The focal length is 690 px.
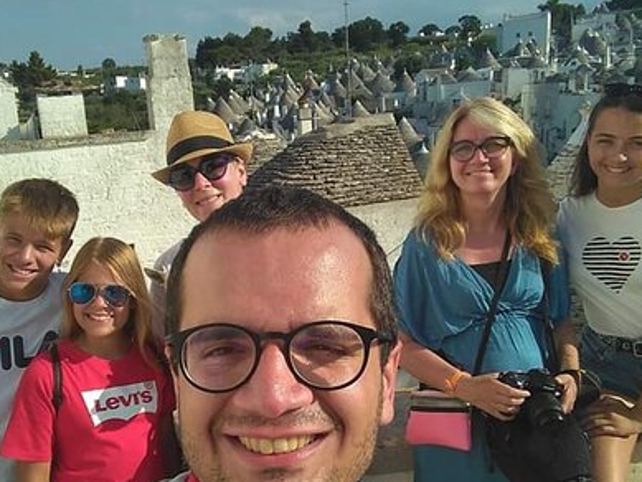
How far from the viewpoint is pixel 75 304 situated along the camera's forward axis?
2.24m

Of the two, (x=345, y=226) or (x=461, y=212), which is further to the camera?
(x=461, y=212)

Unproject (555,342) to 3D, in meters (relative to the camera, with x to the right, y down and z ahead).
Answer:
(0.86, 0.37, 2.58)

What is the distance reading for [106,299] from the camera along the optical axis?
2.23 meters

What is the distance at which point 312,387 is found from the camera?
1252 mm

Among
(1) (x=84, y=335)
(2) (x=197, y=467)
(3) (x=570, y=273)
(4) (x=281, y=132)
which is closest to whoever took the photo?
(2) (x=197, y=467)

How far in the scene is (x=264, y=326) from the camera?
1229mm

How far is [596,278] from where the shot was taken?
2.60 m

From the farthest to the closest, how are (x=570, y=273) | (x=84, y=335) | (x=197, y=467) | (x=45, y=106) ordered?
(x=45, y=106) > (x=570, y=273) > (x=84, y=335) > (x=197, y=467)

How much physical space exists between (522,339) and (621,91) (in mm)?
988

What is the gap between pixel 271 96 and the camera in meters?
62.1

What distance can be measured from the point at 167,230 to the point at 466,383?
15.6 m

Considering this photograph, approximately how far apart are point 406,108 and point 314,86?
381 inches

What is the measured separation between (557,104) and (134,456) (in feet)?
153

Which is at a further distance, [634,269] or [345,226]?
[634,269]

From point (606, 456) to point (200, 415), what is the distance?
1771 mm

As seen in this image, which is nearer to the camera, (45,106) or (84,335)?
(84,335)

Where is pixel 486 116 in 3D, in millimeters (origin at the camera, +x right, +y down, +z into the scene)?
(586, -442, 2544)

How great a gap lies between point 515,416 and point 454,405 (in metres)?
0.20

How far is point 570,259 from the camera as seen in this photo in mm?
2683

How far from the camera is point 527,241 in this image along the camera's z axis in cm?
252

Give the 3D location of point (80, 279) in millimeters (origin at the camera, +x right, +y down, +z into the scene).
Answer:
(-799, 128, 2258)

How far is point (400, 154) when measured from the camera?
1359 cm
